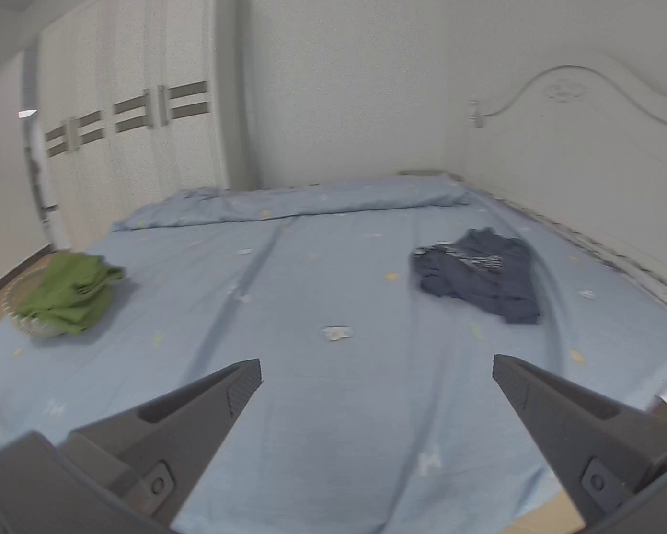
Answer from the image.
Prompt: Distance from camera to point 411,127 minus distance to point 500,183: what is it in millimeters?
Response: 644

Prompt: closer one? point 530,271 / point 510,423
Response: point 510,423

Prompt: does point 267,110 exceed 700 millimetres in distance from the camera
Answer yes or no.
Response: Yes.

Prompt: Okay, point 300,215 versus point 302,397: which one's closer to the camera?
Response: point 302,397

